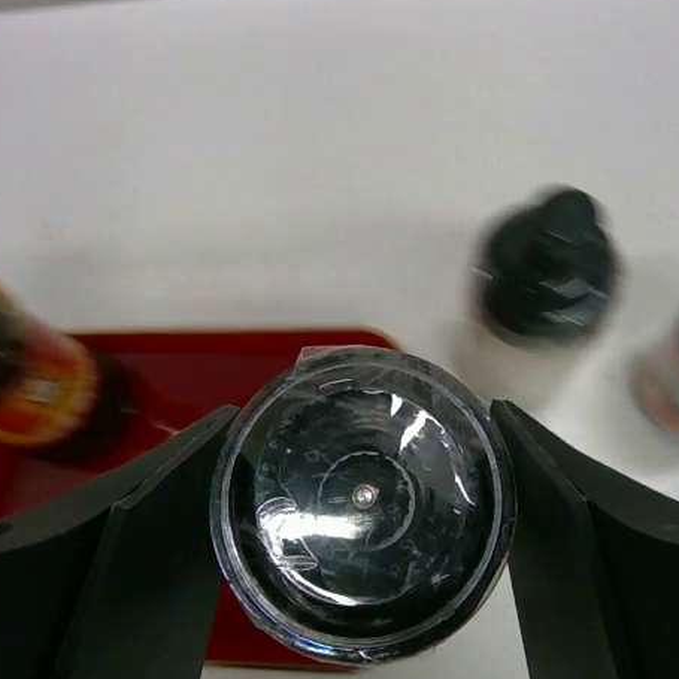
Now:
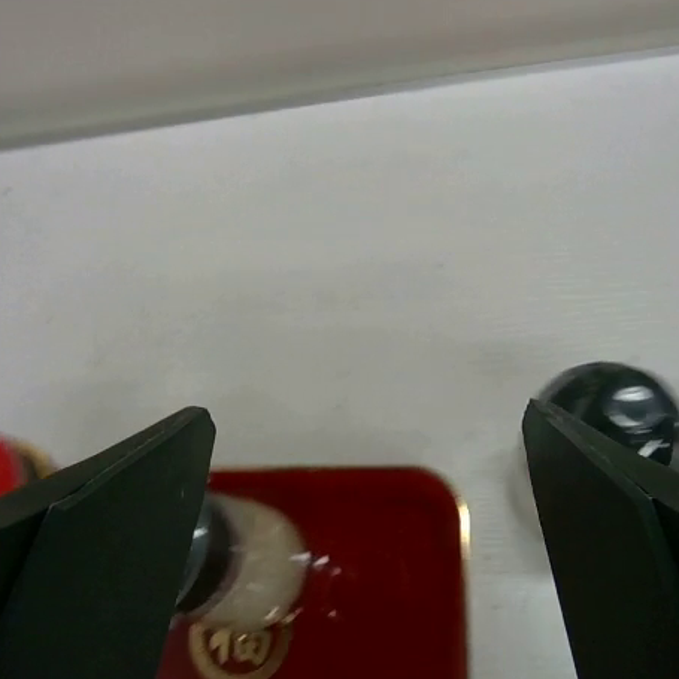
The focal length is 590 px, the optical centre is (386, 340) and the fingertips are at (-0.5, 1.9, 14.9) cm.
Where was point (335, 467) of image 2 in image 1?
[288, 326]
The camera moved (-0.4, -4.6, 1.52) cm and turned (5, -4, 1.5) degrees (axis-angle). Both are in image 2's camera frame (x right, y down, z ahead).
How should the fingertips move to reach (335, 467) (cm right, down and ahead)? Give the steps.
Match in image 1: (288, 326)
Lens distortion: small
With the camera's turn undone = (288, 326) rotated by (-5, 4, -1.5) degrees = (330, 379)
Parallax in y = 379 - 467 = -88 px
Pixels from centre = 379 - 340 = 39 px
Depth = (focal length · move down - pixels from centre · move ahead) / parallax = (590 · (-4.6) - 39 · 1.52) / (-88) = (-2714 - 59.28) / (-88) = -2773.28 / (-88) = 31.5 cm
Right of the camera = (x - centre x) · depth / focal length = (335 - 386) · 31.5 / 590 = -2.7 cm
Down from the camera = (y - centre y) · depth / focal length = (467 - 340) · 31.5 / 590 = 6.8 cm
Offset = (right, down, depth) - fingertips = (-2.7, 6.8, 31.5) - (-0.5, 1.9, 14.9) = (-2.2, 4.9, 16.6) cm
Between the fingers? no
